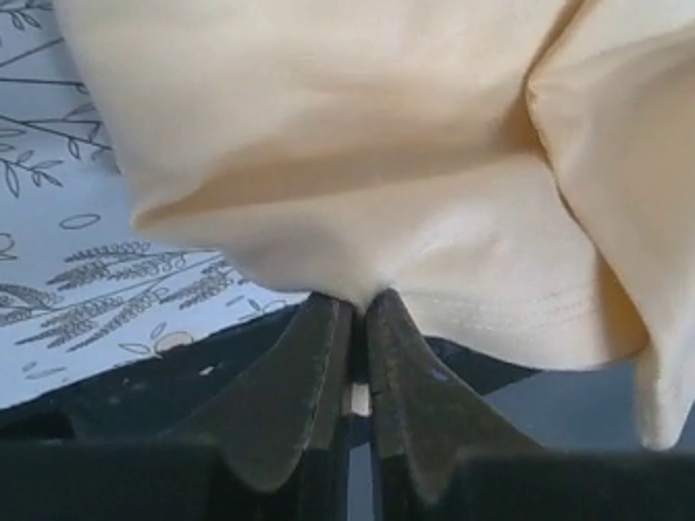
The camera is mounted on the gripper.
1. Which is farther away in this picture, point (415, 161) or point (86, 11)?
point (415, 161)
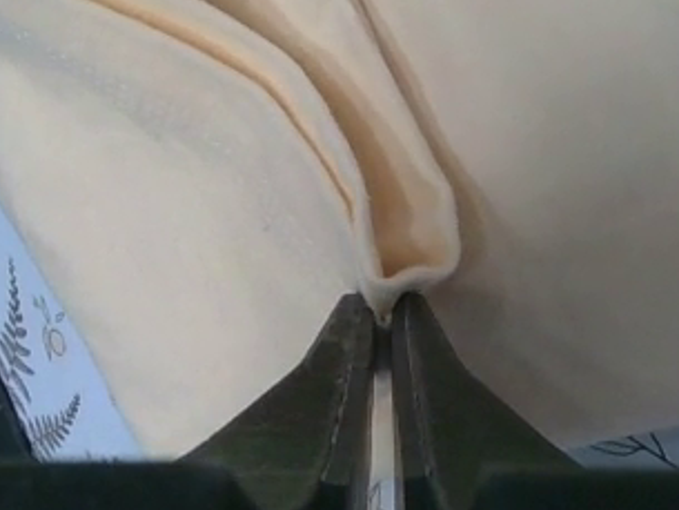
2. Which is farther away in this picture, point (582, 355) or point (128, 94)?
point (128, 94)
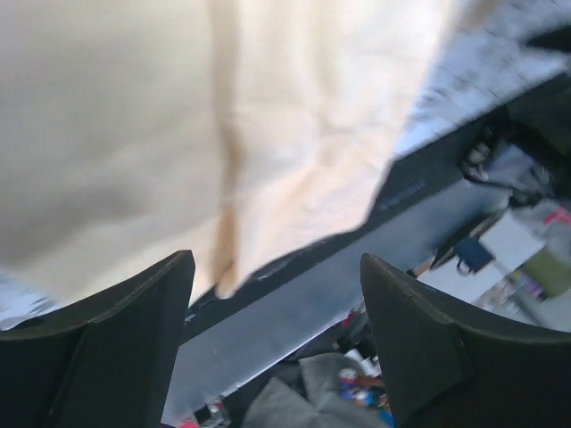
3. Which is farther away in this picture, point (547, 225) or point (468, 343)?
point (547, 225)
